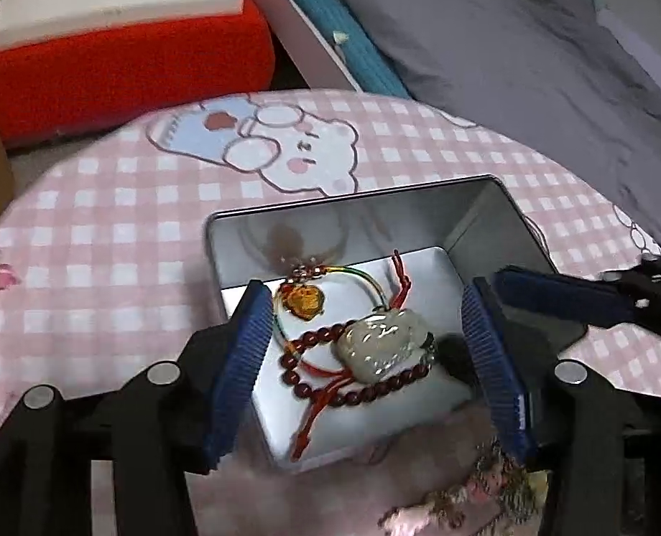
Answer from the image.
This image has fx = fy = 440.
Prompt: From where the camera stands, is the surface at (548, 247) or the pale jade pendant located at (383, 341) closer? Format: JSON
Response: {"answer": "pale jade pendant located at (383, 341)"}

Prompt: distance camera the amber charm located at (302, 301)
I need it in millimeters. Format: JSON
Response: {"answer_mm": 213}

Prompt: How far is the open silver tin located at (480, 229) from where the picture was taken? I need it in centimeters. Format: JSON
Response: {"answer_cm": 22}

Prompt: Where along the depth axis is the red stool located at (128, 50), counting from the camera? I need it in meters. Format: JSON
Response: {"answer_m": 0.85}

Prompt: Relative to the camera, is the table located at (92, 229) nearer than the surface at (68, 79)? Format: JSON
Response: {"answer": true}

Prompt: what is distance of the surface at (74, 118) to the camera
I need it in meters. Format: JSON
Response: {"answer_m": 0.92}

